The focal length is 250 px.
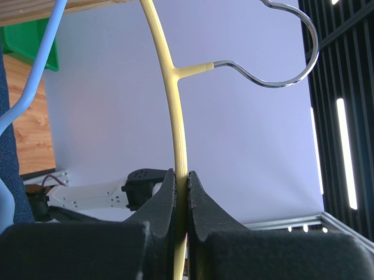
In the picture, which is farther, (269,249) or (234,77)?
(234,77)

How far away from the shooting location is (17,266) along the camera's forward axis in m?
0.030

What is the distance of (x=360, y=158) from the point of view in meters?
2.412

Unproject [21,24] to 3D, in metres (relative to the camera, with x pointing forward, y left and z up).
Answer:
(0.792, 0.526, 0.368)

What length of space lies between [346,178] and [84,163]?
8.998 feet

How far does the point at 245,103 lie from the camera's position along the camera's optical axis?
2.931 ft

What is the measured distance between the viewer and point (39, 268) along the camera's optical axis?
3.0 cm

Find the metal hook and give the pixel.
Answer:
(283,85)

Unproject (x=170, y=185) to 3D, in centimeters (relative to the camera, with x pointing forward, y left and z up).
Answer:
(11.8, 0.8, -2.1)

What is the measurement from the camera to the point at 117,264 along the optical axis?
3.0 cm

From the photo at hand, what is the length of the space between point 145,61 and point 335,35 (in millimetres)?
2353

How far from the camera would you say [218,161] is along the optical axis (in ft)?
2.970

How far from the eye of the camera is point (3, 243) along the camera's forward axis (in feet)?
0.108

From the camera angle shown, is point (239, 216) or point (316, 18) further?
point (316, 18)

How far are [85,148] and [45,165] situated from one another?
0.487 feet

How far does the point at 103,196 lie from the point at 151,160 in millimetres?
353

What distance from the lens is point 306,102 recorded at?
88.2cm
